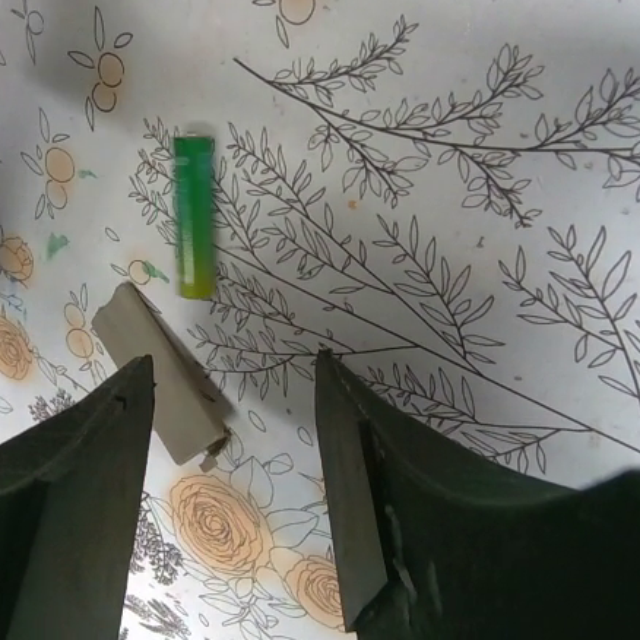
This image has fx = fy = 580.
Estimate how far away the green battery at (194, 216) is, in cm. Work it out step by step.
Actual span ≈ 4.5 cm
Opposite edges: (194, 135), (194, 298)
Span in pixels = 298 - 135 = 163 px
Distance = focal length · actual span / span in pixels = 580 · 4.5 / 163 = 16.0 cm
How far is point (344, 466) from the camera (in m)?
0.109
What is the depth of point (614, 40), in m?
0.102
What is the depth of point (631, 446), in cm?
11.9
